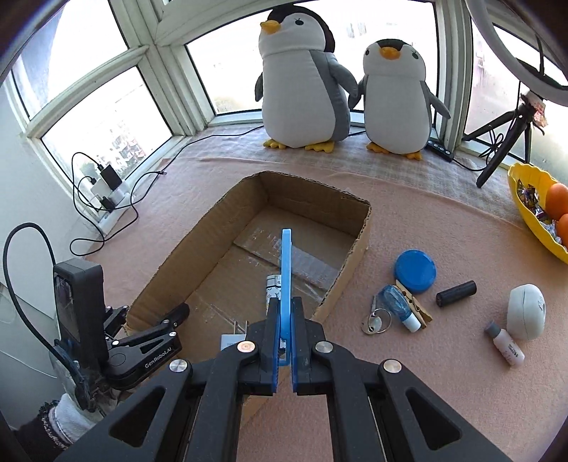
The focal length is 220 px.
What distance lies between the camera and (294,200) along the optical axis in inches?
11.12

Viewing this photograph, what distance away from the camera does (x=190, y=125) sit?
0.58 m

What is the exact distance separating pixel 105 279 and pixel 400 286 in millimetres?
497

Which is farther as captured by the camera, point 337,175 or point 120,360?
point 337,175

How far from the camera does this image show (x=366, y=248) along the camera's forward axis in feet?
0.79

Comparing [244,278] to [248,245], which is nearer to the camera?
[244,278]

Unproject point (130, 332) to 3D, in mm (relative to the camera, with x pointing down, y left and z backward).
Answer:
(95, 171, -186)

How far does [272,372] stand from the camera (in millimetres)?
69

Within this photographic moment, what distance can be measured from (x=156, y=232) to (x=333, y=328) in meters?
0.35

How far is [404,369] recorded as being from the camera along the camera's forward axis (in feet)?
0.20

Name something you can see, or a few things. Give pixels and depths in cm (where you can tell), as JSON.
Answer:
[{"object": "blue lid", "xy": [414, 271], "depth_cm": 20.2}, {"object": "yellow fruit bowl", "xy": [525, 199]}, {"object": "box", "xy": [309, 199], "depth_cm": 26.2}, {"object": "tube", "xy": [272, 288], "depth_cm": 22.9}, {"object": "small bottle", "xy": [506, 347]}, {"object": "black cylinder", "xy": [456, 291], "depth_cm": 17.4}]

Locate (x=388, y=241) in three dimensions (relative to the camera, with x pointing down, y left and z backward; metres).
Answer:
(-0.007, -0.125, -0.244)

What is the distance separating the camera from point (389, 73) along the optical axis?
22.4 centimetres

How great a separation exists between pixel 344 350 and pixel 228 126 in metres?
0.66

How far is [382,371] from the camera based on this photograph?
0.06 meters

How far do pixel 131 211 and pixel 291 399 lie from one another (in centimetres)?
52.2

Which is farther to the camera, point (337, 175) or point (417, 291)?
point (337, 175)

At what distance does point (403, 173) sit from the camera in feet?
1.01
